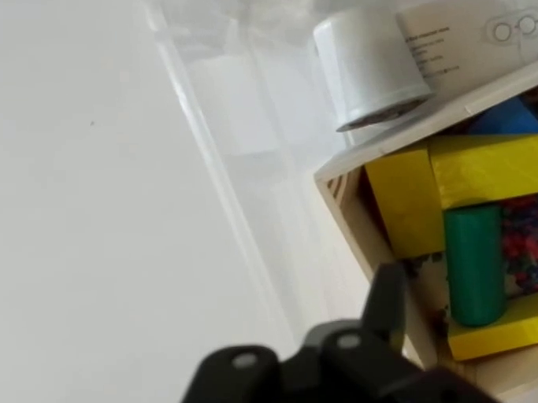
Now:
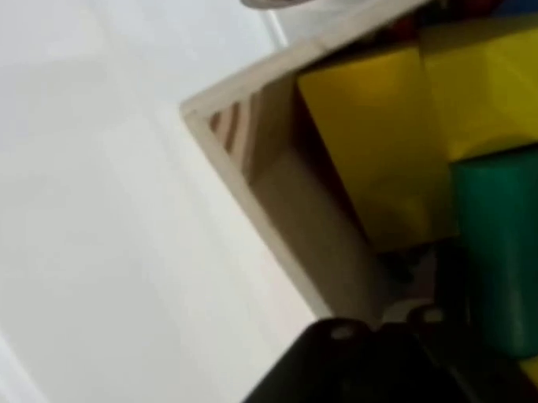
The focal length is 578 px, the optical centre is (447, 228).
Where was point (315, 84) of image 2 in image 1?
[373, 167]
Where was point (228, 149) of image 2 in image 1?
[334, 197]
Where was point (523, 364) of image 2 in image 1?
[478, 329]
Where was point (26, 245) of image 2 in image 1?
[192, 249]
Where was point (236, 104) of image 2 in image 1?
[341, 176]
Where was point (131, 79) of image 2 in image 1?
[265, 156]
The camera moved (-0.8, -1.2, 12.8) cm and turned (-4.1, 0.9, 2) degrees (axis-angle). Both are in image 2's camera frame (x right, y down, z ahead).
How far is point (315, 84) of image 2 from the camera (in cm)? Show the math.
Same point in image 1: (373, 167)
Lens distortion: small
Without the rotation = (373, 167) rotated by (4.1, -0.9, -2) degrees = (360, 127)
Parallax in x = 360 - 315 = 45 px
Pixels from centre = 360 - 447 = -87 px
Depth = (focal length × move right - pixels from centre × move ahead) / parallax = (578 × (-0.8) - (-87) × 12.8) / 45 = (-462.4 - (-1113.6)) / 45 = 651.2 / 45 = 14.5 cm
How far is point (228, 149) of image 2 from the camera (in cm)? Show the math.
Same point in image 1: (334, 197)
Lens distortion: small
Without the rotation = (334, 197) rotated by (4.1, -0.9, -2) degrees = (322, 159)
Parallax in x = 322 - 228 = 94 px
Pixels from centre = 322 - 447 = -125 px
Depth = (focal length × move right - pixels from centre × move ahead) / parallax = (578 × (-0.8) - (-125) × 12.8) / 94 = (-462.4 - (-1600)) / 94 = 1137.6 / 94 = 12.1 cm
